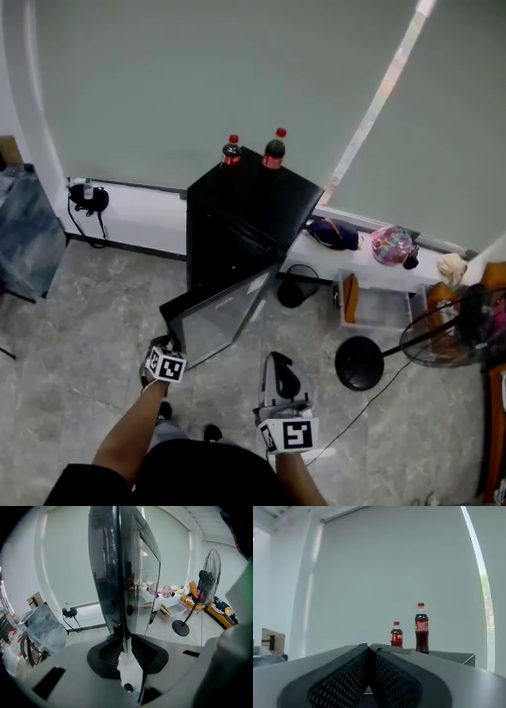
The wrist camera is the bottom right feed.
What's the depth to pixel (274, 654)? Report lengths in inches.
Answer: 50.5 inches
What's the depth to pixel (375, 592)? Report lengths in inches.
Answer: 49.4 inches
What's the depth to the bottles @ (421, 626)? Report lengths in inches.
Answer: 24.3 inches
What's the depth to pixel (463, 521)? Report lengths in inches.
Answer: 39.1 inches
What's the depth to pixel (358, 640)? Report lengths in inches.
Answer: 50.2 inches
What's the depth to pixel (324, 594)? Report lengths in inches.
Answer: 58.7 inches
